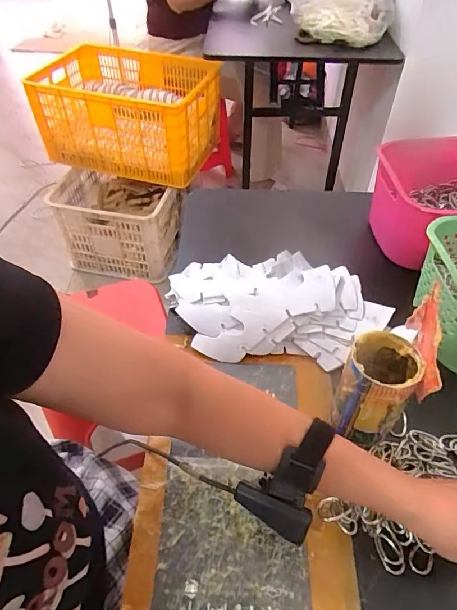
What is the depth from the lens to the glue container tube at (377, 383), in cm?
43.1
